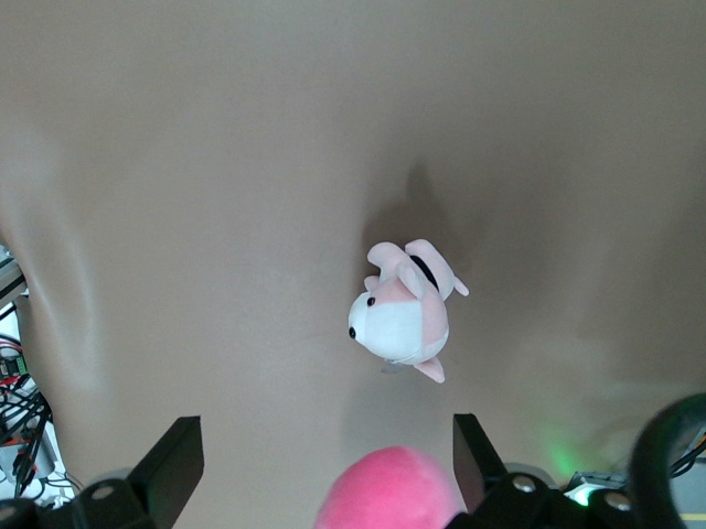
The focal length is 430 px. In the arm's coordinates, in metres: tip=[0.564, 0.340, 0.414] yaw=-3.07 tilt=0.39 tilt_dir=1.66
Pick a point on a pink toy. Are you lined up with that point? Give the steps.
Pink toy: pixel (398, 319)
Spot straight below the gripper: (339, 150)
Offset right in the picture ≈ 0.063 m
Offset up in the picture ≈ -0.145 m
Picture right, in the arm's axes = (cos(yaw), sin(yaw)) = (cos(-3.07), sin(-3.07)) = (-0.997, -0.072)
Picture up, in the arm's axes = (-sin(yaw), cos(yaw)) = (0.072, -0.997)
Move = offset right * picture right + offset up * picture up = 0.063 * (-0.997, -0.072) + (-0.145) * (0.072, -0.997) = (-0.073, 0.140) m
Target = tip + move = (0.564, 0.340) + (-0.073, 0.140) = (0.491, 0.480) m
Distance to move = sqrt((-0.073)^2 + 0.140^2) = 0.158 m
Lined up (within 0.02 m)? 0.158 >= 0.02, so no
